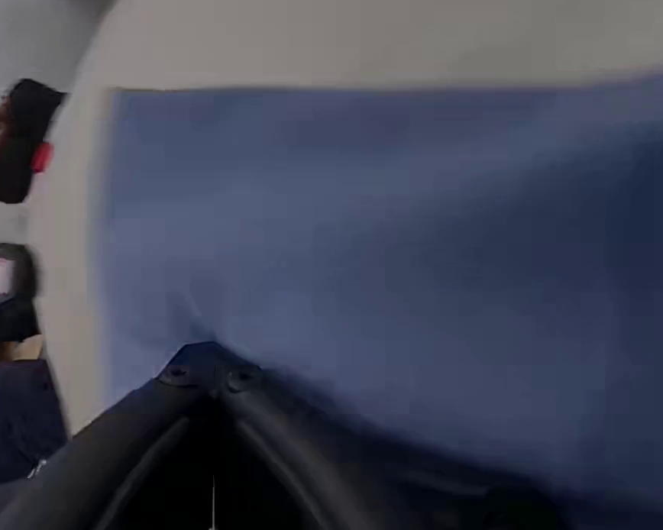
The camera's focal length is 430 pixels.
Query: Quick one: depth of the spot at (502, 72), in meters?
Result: 0.131 meters
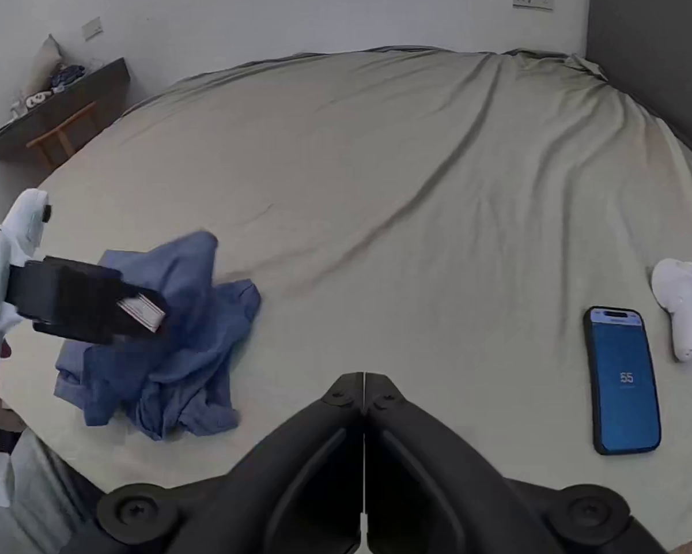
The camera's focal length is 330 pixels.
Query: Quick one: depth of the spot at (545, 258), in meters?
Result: 0.331 meters
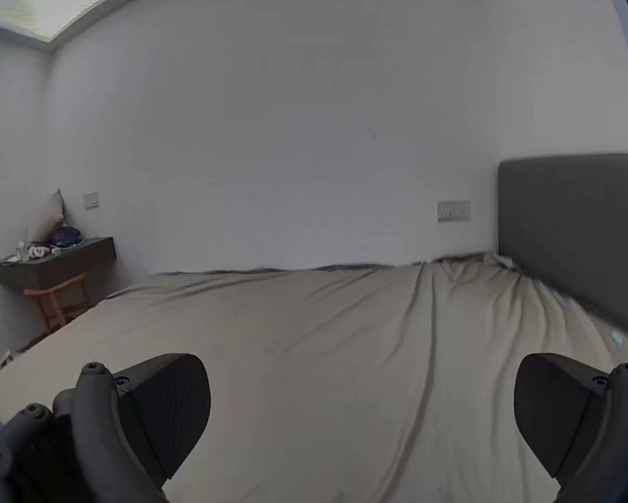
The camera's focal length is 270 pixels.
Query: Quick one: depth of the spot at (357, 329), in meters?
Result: 0.781 meters
